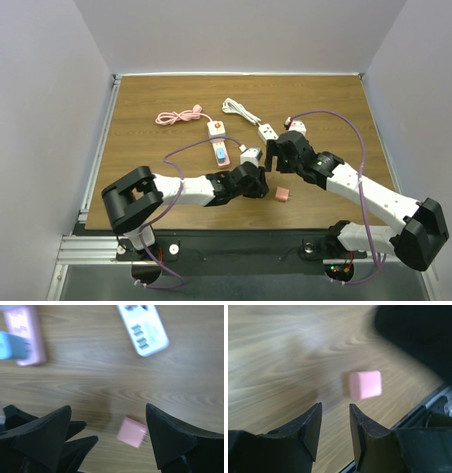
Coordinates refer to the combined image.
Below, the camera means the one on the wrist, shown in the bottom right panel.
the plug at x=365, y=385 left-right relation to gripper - right
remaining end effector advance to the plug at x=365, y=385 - 2 in
